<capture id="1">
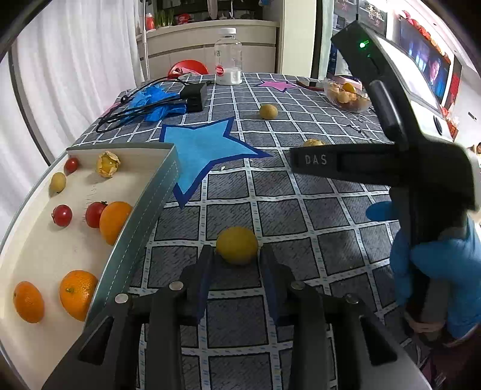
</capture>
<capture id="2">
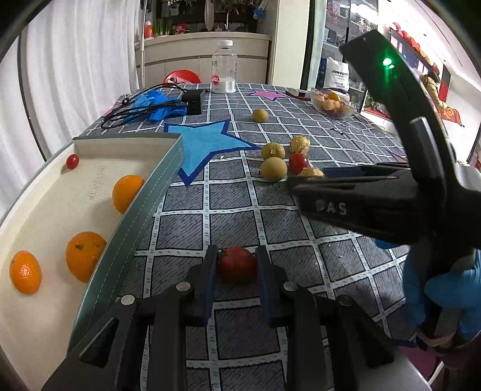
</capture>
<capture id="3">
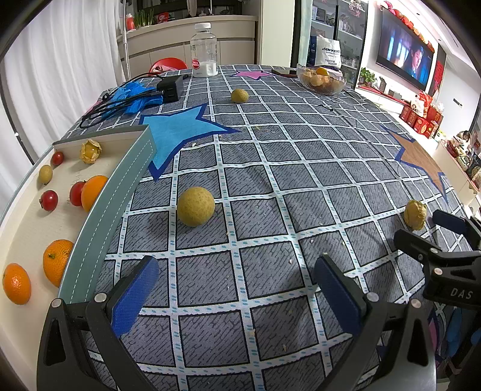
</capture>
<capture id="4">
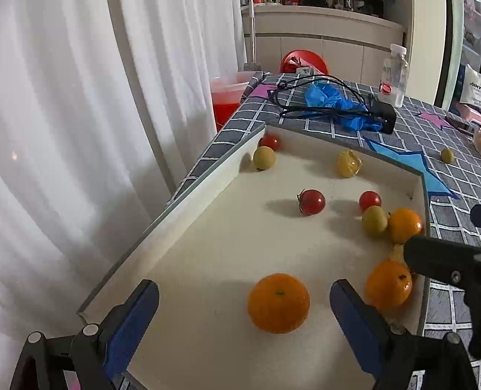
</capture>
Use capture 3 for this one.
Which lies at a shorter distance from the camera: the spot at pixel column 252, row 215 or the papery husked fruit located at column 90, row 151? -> The spot at pixel column 252, row 215
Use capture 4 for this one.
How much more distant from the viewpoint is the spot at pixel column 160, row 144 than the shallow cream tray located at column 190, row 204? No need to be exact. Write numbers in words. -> Forty-seven centimetres
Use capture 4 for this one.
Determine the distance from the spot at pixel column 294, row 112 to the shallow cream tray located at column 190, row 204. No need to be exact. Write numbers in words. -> Twenty-eight centimetres
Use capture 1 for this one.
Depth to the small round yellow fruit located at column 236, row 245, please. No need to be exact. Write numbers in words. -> Eleven centimetres
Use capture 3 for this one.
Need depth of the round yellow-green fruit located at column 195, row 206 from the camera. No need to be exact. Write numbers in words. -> Twelve centimetres
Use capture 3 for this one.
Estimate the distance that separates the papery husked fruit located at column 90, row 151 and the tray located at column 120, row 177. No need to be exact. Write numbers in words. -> Ten centimetres
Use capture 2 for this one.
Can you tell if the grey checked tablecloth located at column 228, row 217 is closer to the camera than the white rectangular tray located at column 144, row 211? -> No
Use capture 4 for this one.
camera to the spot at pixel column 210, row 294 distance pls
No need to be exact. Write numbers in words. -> Sixteen centimetres
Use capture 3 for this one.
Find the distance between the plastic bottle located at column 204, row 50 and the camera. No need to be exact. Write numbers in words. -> Thirty-three centimetres
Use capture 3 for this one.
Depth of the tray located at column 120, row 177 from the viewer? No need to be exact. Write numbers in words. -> Thirteen centimetres
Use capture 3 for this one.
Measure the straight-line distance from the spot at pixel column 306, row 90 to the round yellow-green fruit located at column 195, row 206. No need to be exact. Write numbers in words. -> Thirty-nine centimetres
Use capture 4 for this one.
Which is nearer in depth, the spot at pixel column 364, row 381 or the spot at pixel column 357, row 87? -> The spot at pixel column 364, row 381
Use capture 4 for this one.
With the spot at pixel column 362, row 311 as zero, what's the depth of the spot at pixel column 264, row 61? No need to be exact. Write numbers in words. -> One hundred thirty-two centimetres
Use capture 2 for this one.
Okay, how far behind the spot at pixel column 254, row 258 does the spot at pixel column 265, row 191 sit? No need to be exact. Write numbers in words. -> Six centimetres
